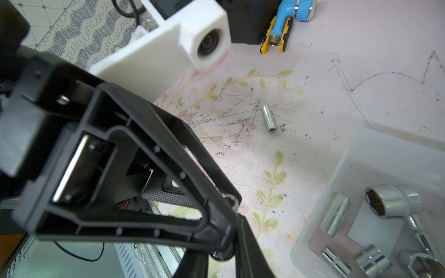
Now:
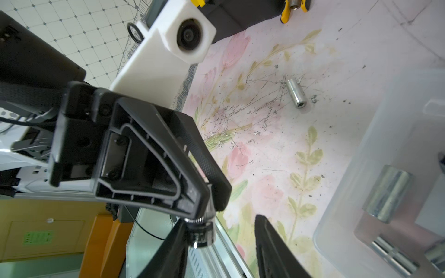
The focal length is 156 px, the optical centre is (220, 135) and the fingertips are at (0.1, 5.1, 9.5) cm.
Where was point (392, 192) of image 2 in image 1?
[338, 213]
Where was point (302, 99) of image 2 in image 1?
[274, 125]
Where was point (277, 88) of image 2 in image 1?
[251, 109]
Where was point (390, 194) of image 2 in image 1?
[337, 214]
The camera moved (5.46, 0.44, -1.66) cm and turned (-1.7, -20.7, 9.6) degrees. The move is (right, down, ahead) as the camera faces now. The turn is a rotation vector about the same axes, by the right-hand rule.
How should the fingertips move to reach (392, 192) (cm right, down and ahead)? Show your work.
In image 1: (338, 213)
Lens distortion: small
Without the rotation = (338, 213) rotated by (1.7, 20.7, -9.6) degrees = (485, 209)
Parallax in x = 485 - 392 = 93 px
Pixels from centre = 485 - 220 = 265 px
Depth = (focal length × move right - pixels from centre × move ahead) / parallax = (156 × 5.46 - 265 × (-1.66)) / 93 = (851.76 - (-439.9)) / 93 = 1291.66 / 93 = 13.9 cm
Right of the camera ≈ 15.4 cm
Down from the camera ≈ 4.7 cm
From the fingertips = (right, down, depth) - fingertips = (15.4, 4.7, 13.9) - (0.1, 5.1, 9.5) = (15.3, -0.4, 4.4) cm
Between the fingers? no
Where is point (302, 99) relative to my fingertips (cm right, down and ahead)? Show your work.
In image 1: (274, 125)
Lens distortion: small
Without the rotation = (274, 125) rotated by (1.7, 20.7, -9.6) degrees = (346, 101)
Parallax in x = 346 - 302 = 44 px
Pixels from centre = 346 - 220 = 126 px
Depth = (focal length × move right - pixels from centre × move ahead) / parallax = (156 × 5.46 - 126 × (-1.66)) / 44 = (851.76 - (-209.16)) / 44 = 1060.92 / 44 = 24.1 cm
Right of the camera ≈ 12.7 cm
Down from the camera ≈ -5.3 cm
From the fingertips = (right, down, depth) - fingertips = (12.7, -5.3, 24.1) - (0.1, 5.1, 9.5) = (12.6, -10.4, 14.6) cm
Between the fingers? no
